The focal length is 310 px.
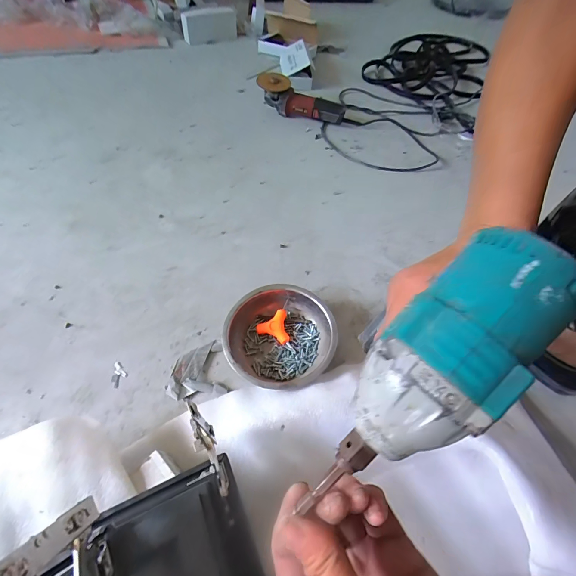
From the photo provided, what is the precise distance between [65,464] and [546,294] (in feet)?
1.574

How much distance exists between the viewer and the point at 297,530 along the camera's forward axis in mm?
159

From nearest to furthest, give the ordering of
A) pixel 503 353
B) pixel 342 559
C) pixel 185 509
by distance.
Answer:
pixel 503 353
pixel 342 559
pixel 185 509

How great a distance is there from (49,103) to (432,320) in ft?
4.018

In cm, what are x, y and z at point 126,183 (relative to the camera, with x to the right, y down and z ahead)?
(-40.8, -26.4, 78.4)

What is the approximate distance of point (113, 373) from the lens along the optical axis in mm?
511

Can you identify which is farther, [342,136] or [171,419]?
[342,136]

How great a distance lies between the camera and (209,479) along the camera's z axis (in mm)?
344

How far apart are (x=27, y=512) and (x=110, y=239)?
1.629ft

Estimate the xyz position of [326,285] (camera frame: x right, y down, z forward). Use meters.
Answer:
(0.079, -0.005, 0.641)

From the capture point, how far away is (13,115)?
0.866m

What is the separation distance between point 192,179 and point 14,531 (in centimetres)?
70.3

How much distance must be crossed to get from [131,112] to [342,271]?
803mm

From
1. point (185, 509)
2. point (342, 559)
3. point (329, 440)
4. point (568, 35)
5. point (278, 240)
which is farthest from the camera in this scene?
point (278, 240)

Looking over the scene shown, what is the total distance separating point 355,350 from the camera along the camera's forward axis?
1.831 feet

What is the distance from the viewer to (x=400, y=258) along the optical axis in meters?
0.699

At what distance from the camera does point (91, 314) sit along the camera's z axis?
0.571 meters

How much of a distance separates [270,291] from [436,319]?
0.433 meters

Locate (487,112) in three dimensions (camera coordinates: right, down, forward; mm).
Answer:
(153, -134, 238)

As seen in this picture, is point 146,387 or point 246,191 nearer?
point 146,387

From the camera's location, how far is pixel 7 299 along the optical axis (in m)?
0.575

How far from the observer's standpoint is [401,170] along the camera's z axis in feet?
2.872

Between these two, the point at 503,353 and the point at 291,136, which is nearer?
the point at 503,353
